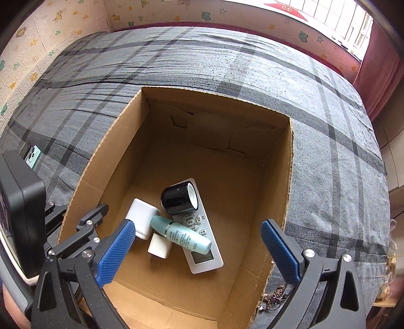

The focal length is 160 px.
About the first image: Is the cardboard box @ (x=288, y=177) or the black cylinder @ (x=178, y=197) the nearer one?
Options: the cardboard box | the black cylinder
the cardboard box
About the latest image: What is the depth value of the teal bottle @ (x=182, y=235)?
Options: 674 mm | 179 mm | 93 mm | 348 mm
179 mm
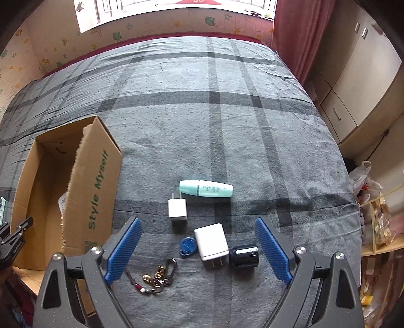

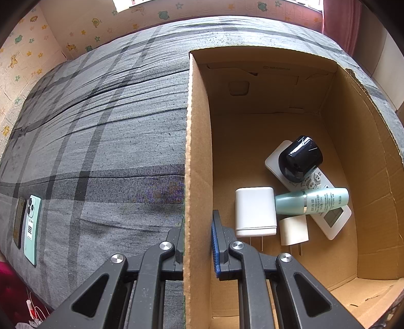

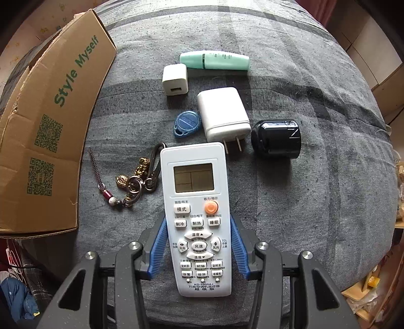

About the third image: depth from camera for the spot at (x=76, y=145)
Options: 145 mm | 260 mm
260 mm
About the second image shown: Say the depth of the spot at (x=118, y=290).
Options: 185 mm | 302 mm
185 mm
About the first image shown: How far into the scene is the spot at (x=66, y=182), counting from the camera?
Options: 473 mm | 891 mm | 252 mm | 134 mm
252 mm
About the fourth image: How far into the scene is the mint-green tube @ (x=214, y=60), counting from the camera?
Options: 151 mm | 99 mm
151 mm
